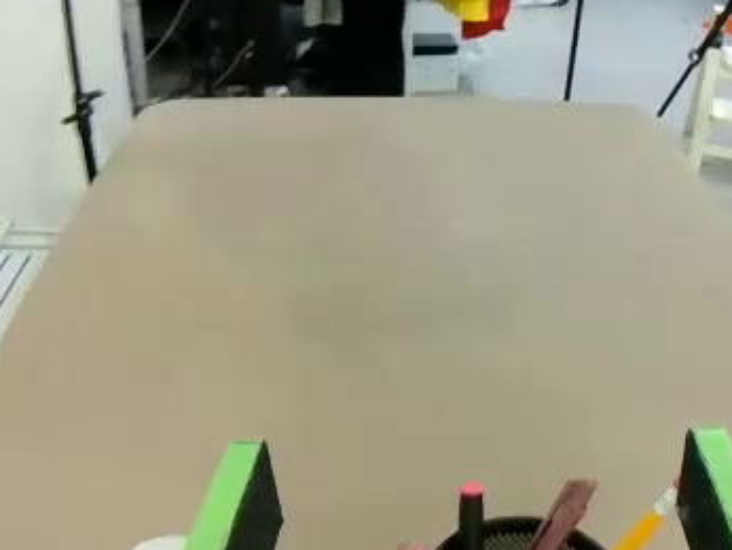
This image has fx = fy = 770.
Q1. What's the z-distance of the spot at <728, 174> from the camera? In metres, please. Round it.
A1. 2.65 m

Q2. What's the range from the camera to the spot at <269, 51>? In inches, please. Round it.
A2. 117 in

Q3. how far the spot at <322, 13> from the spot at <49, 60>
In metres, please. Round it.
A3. 0.69 m

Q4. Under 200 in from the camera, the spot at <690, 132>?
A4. yes

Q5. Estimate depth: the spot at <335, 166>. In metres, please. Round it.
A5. 0.75 m

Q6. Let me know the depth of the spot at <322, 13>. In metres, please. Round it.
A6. 1.79 m

